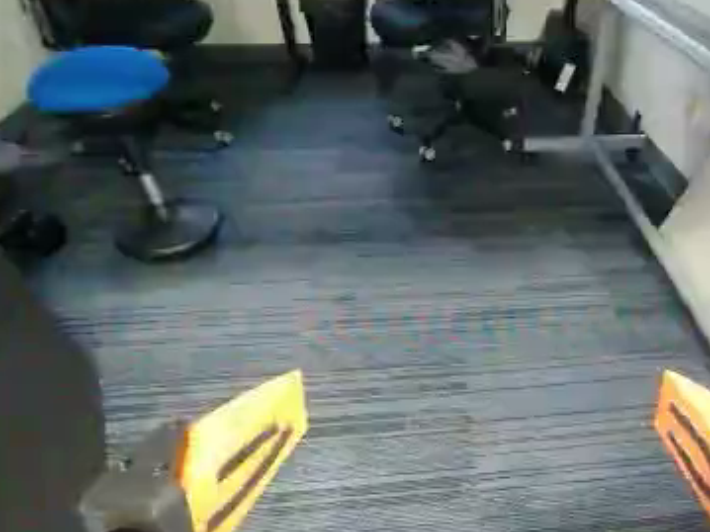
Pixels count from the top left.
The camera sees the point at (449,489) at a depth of 38 inches.
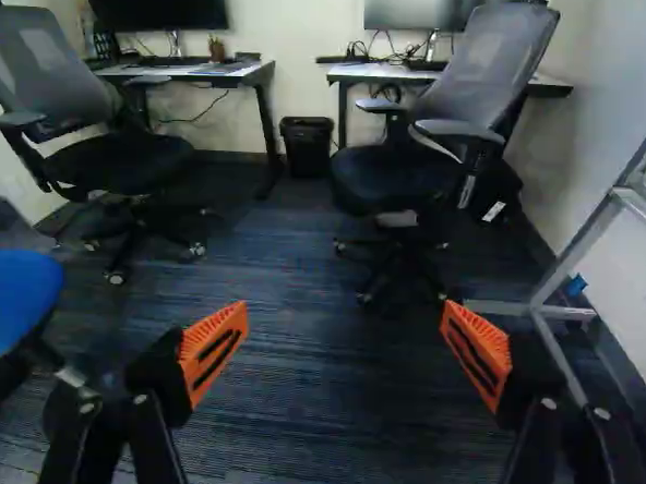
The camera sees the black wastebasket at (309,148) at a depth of 75 inches.
